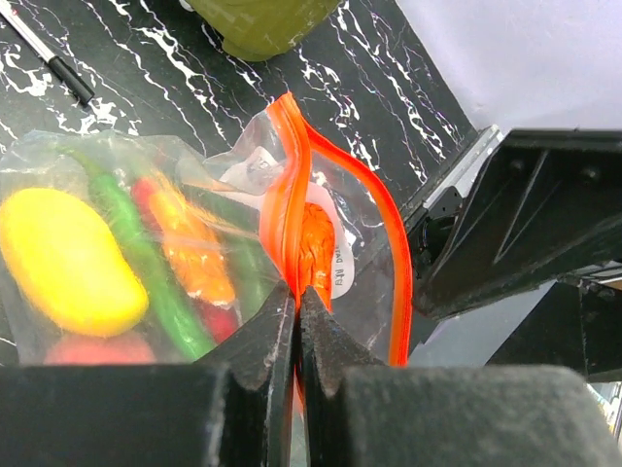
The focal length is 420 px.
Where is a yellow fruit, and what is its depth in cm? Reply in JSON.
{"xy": [71, 271], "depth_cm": 24.7}
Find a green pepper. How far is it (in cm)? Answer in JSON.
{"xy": [171, 304], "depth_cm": 27.2}
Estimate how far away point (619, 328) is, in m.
0.18
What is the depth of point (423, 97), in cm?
63.0
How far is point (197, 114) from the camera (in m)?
0.42
